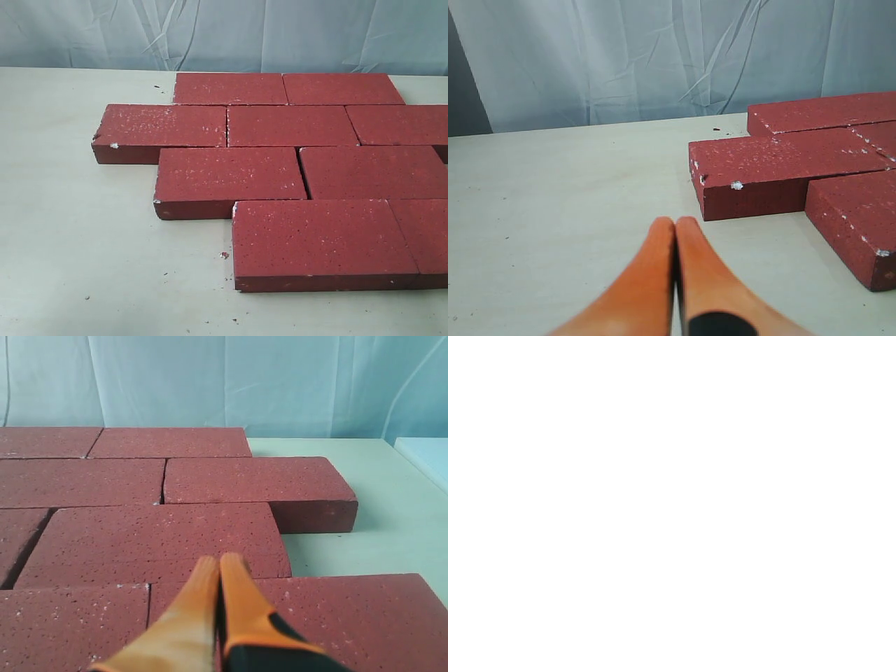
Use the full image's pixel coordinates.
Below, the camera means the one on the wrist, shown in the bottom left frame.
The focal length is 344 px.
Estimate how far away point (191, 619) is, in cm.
7.7
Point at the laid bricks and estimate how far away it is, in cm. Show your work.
Location: (167, 540)
Edges: (34, 549), (281, 538)
Size in the image = sqrt((281 - 34)**2 + (549 - 538)**2) = 247 px
Real size ~ 23.4 cm
Distance from the camera = focal length * real size / size in the image = 344 * 23.4 / 247 = 32.6 cm
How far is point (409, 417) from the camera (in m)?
0.719
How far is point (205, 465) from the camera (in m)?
0.472
